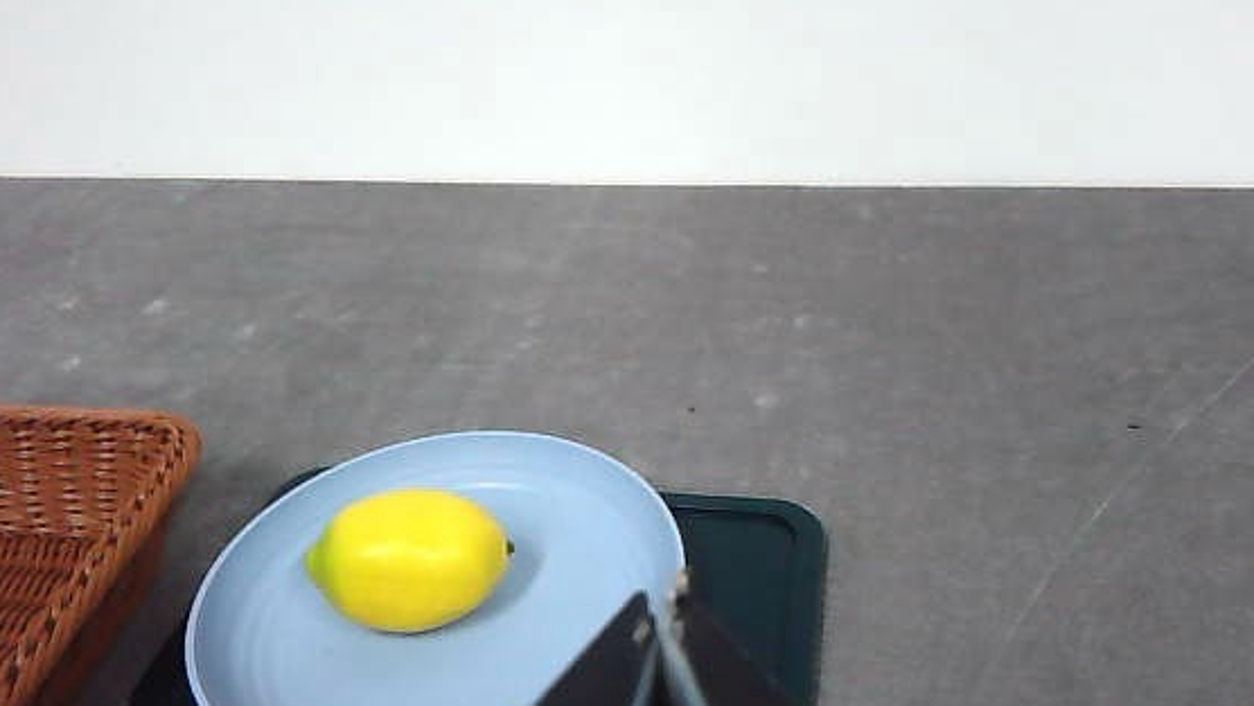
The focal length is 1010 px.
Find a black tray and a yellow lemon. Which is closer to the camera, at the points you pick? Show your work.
Black tray: at (765, 560), depth ~ 45.3 cm
Yellow lemon: at (411, 560), depth ~ 39.2 cm
Compare the depths: 39.2 < 45.3
Closer: yellow lemon
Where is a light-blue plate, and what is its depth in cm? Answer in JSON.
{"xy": [596, 519], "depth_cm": 46.3}
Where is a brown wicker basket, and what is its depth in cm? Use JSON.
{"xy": [12, 542], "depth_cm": 47.4}
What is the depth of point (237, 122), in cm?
81.2
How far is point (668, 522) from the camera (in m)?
0.433
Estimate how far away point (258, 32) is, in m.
0.768
